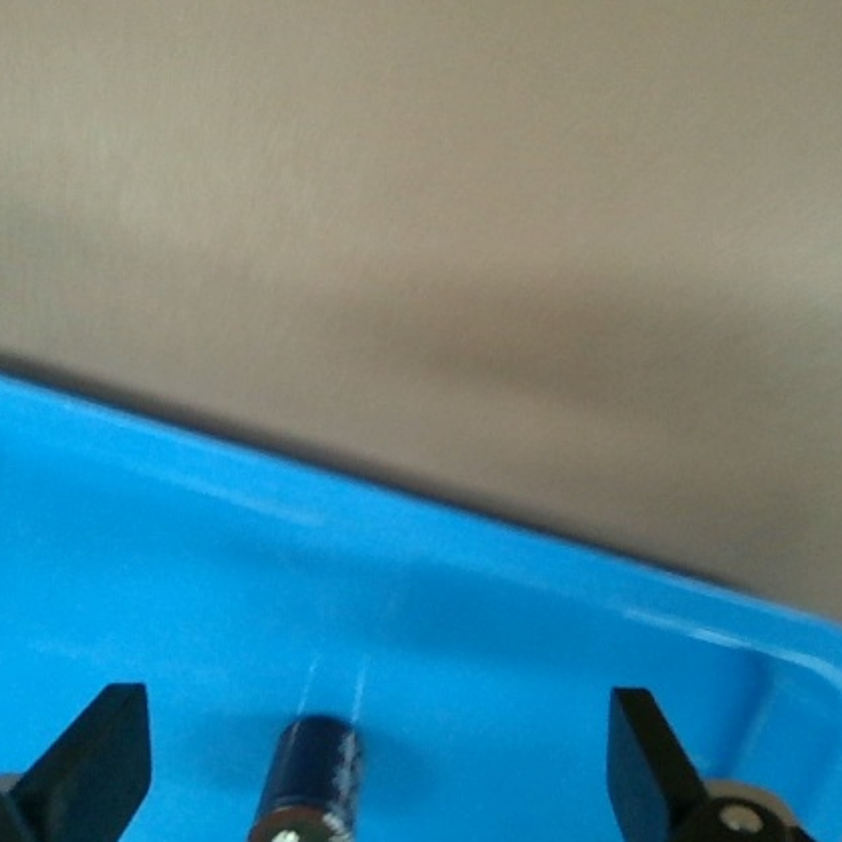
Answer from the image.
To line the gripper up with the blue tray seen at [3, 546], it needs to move 12.5 cm to the left.
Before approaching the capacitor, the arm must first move 2.5 cm to the left and 5.3 cm down.
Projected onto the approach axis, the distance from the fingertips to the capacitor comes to 4.9 cm.
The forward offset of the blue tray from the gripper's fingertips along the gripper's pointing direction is 8.5 cm.
